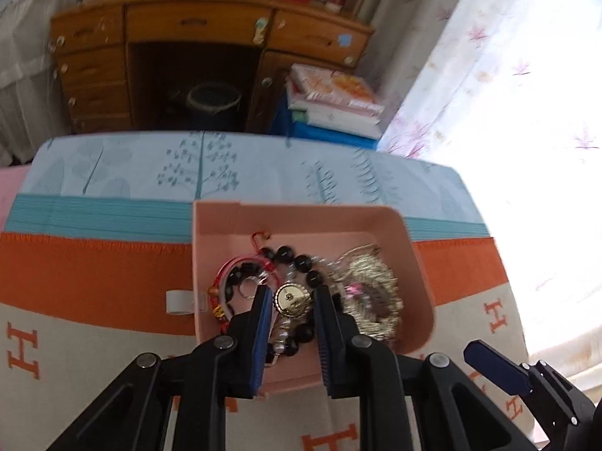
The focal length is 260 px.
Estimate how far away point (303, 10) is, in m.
0.61
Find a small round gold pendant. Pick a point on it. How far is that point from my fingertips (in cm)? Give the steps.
Where the fingertips would meet: at (294, 289), depth ≈ 13.1 cm
Small round gold pendant: at (291, 300), depth ≈ 12.6 cm
Forward = object depth - fingertip depth = 12.6 - 13.1 = -0.5 cm
Right of the fingertips ≈ -0.1 cm
Down from the fingertips ≈ 0.4 cm
Straight-line distance = √(forward² + right² + down²) = √((-0.5)² + (-0.1)² + 0.4²) = 0.6 cm
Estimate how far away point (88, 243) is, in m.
0.18
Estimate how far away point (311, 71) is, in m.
0.67
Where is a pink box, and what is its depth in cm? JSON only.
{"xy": [301, 219], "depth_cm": 21.6}
